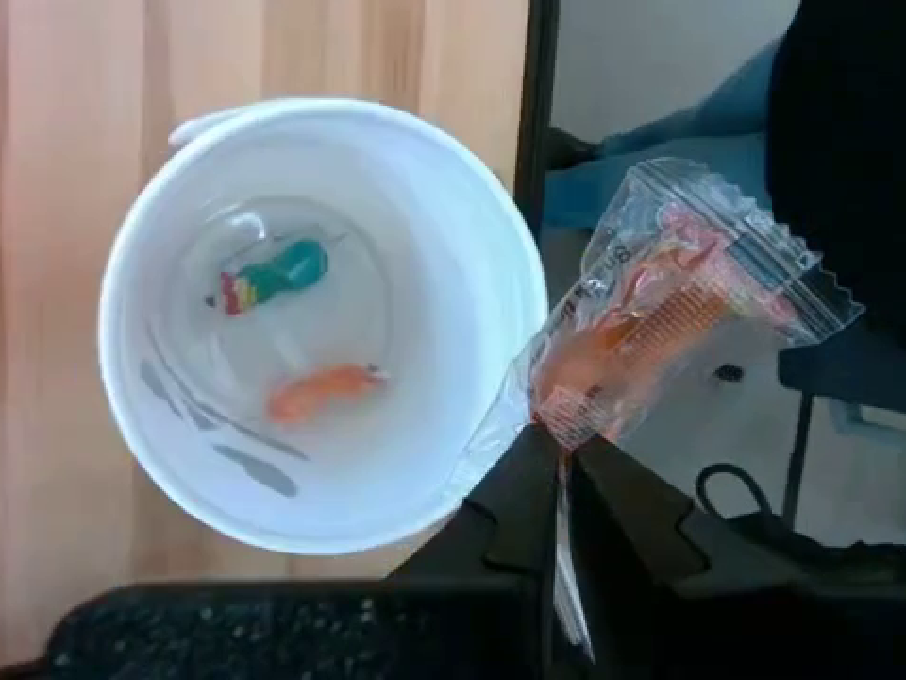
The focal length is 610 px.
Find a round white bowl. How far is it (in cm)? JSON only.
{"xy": [161, 435], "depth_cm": 18.2}
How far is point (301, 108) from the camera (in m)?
0.177
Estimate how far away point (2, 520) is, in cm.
24.7
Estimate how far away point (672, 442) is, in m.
1.629
